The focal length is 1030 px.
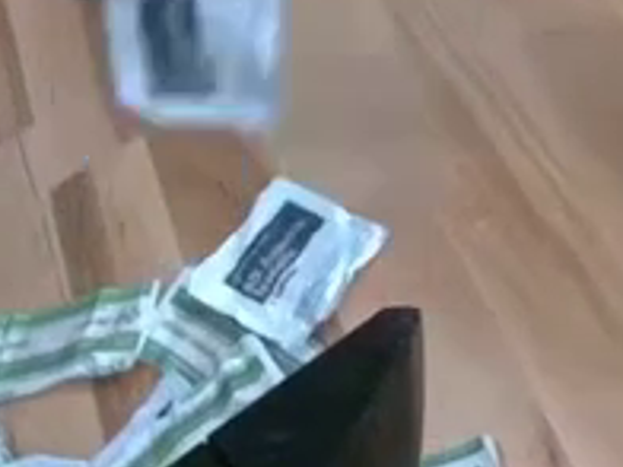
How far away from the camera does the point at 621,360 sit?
0.290m

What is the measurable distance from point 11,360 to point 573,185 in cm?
21.3

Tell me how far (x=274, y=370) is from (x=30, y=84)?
0.209m

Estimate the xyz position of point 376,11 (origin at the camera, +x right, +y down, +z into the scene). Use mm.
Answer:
(27, -89, 407)

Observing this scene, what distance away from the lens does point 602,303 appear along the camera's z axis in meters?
0.301

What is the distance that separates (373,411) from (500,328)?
0.238 metres

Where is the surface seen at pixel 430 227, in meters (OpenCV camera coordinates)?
(0.041, -0.002, 0.344)

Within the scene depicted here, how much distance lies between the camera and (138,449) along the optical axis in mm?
354

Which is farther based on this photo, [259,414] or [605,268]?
[605,268]

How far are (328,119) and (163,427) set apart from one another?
0.124 meters

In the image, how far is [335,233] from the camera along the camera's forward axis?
360 mm

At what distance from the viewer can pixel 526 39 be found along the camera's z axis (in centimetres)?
36.4

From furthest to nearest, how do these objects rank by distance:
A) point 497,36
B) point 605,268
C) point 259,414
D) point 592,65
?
point 497,36 > point 592,65 > point 605,268 > point 259,414

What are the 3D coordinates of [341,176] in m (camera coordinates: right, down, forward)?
(0.012, -0.021, 0.373)

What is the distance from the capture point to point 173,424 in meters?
0.351

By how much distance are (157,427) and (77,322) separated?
6.2cm

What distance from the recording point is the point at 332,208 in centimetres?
36.7

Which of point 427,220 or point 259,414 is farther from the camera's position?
point 427,220

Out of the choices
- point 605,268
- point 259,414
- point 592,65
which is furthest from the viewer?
point 592,65

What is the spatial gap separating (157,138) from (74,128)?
4.6 centimetres

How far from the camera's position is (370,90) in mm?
387

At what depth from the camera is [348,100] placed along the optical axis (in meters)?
0.390
